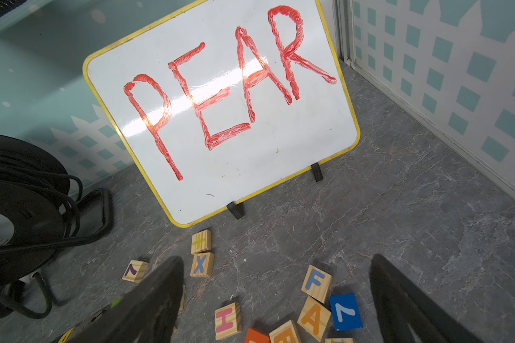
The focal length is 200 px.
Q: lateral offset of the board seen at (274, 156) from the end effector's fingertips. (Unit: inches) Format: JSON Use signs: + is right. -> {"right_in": -0.3}
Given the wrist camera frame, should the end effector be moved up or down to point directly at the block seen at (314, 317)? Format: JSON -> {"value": "down"}
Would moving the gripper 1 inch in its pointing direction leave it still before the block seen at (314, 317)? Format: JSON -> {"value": true}
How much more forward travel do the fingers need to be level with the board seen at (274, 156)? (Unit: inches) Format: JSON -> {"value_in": 9.6}
